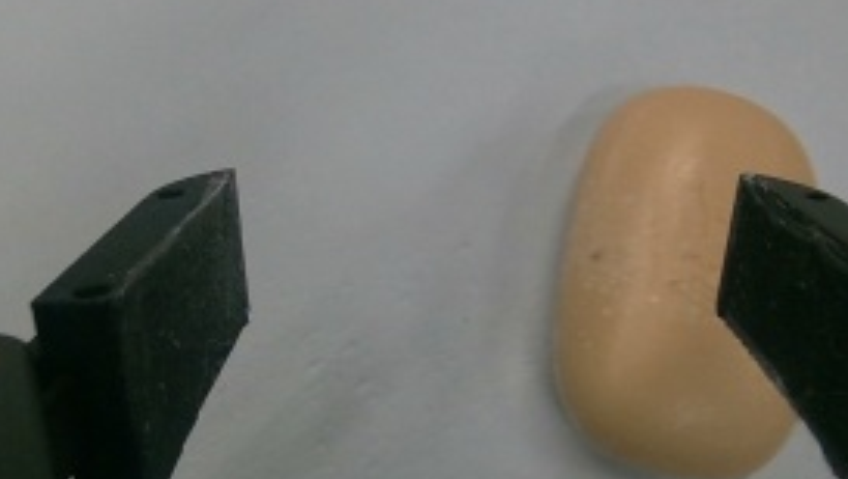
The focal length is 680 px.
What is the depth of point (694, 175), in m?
0.15
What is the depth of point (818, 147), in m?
0.18
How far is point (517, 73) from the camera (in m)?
0.19
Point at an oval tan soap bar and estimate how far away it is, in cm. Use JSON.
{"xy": [672, 399], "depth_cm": 13.8}
